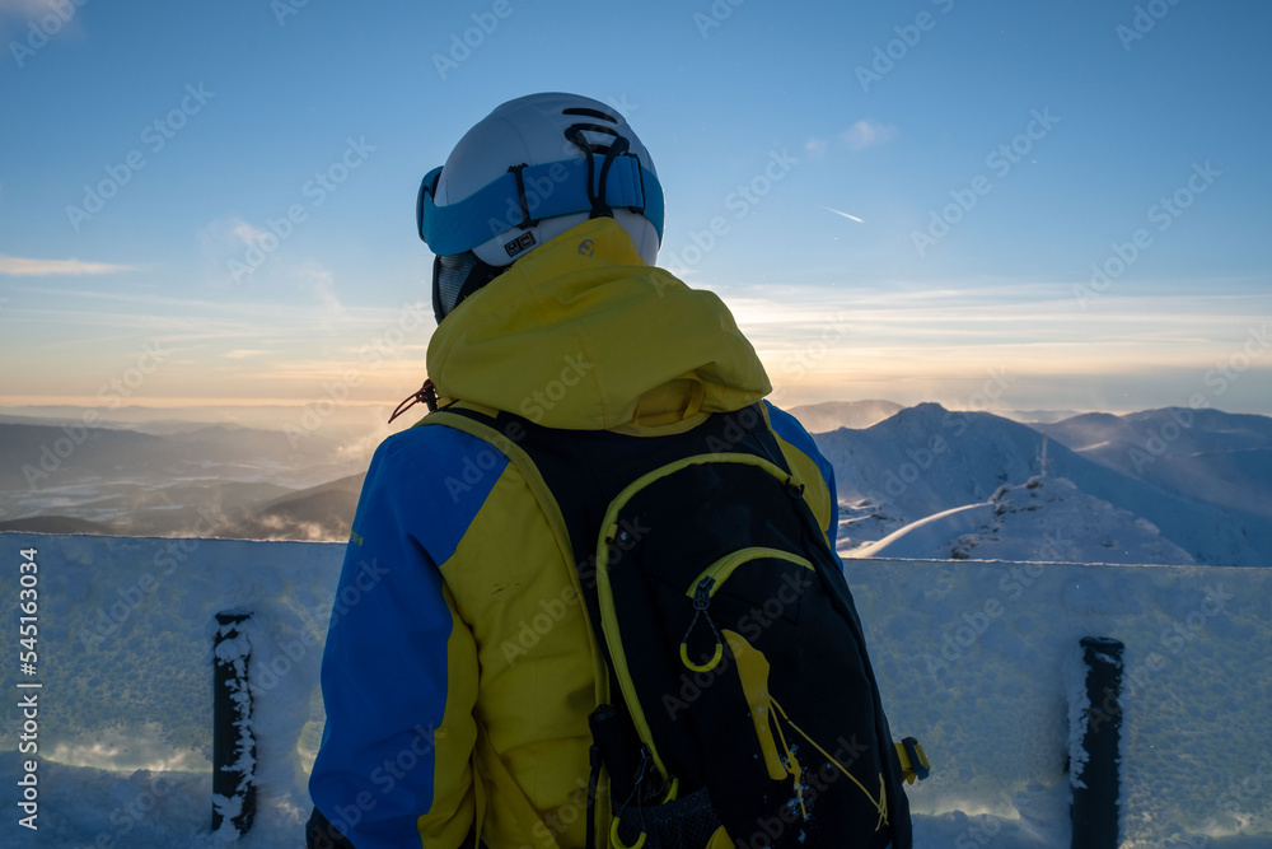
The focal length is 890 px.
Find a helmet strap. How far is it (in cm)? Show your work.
Position in the image: (604, 168)
Edge pixels: (576, 125), (604, 217)
Span in pixels = √((604 − 576)² + (217 − 125)²) = 96 px
Real span ≈ 10.3 cm
Depth = focal length × real span ÷ span in pixels = 890 × 10.3 ÷ 96 = 95.5 cm
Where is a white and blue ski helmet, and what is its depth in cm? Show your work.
Position in the image: (533, 189)
Edge pixels: (421, 237), (640, 143)
Span in pixels = √((640 − 421)² + (237 − 143)²) = 238 px
Real span ≈ 25.5 cm
Depth = focal length × real span ÷ span in pixels = 890 × 25.5 ÷ 238 = 95.4 cm
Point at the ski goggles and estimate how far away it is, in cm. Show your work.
Position in the image: (536, 200)
Edge pixels: (416, 220), (655, 180)
Span in pixels = √((655 − 416)² + (220 − 180)²) = 242 px
Real span ≈ 25.6 cm
Depth = focal length × real span ÷ span in pixels = 890 × 25.6 ÷ 242 = 94.1 cm
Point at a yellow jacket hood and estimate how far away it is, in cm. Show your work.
Position in the image: (594, 340)
Edge pixels: (436, 330), (754, 353)
Span in pixels = √((754 − 436)² + (353 − 330)²) = 319 px
Real span ≈ 27.1 cm
Depth = focal length × real span ÷ span in pixels = 890 × 27.1 ÷ 319 = 75.6 cm
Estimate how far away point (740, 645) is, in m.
0.723
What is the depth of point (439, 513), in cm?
73.1
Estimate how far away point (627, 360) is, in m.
0.731
